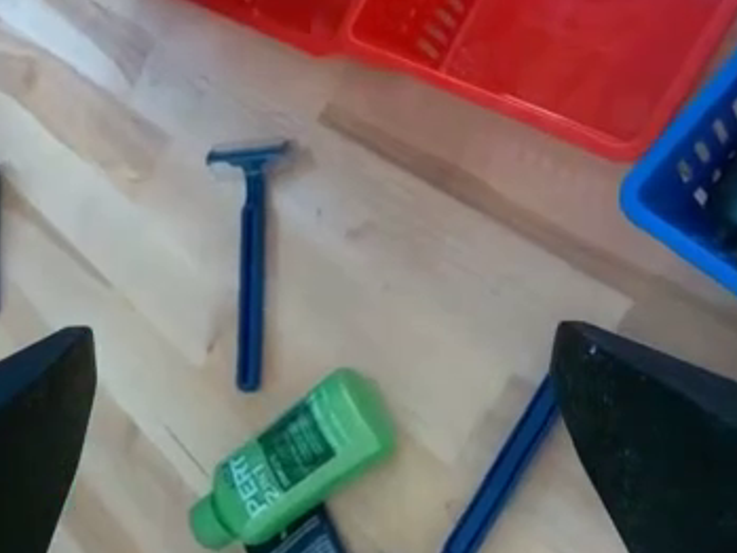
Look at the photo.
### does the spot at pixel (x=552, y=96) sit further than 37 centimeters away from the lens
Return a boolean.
false

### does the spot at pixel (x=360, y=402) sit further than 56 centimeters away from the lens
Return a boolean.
false

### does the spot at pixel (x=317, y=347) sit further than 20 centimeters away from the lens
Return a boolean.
true

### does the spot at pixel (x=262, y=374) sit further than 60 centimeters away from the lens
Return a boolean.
false

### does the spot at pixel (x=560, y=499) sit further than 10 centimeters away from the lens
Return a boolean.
true

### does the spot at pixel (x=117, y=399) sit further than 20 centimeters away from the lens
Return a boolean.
true

